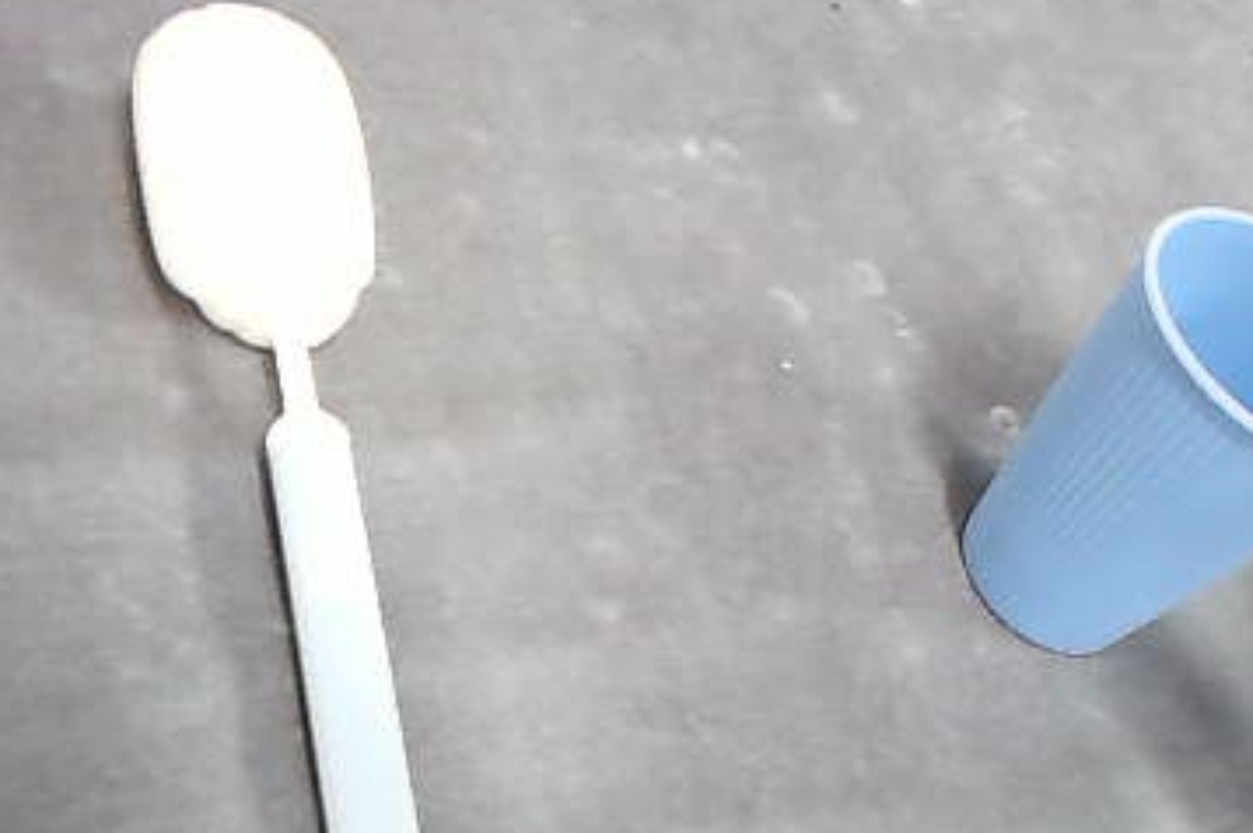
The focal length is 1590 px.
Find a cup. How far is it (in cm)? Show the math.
Position in the image: (1195, 488)
Edge pixels: (1102, 319), (1247, 558)
Size in pixels = √((1247 − 1102)² + (558 − 319)²) = 280 px
Physical size ≈ 7.3 cm
Distance from the camera = focal length × physical size ÷ size in pixels = 1590 × 7.3 ÷ 280 = 41.5 cm
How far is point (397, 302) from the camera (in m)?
0.432
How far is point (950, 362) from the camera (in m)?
0.508
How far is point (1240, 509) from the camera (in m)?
0.396
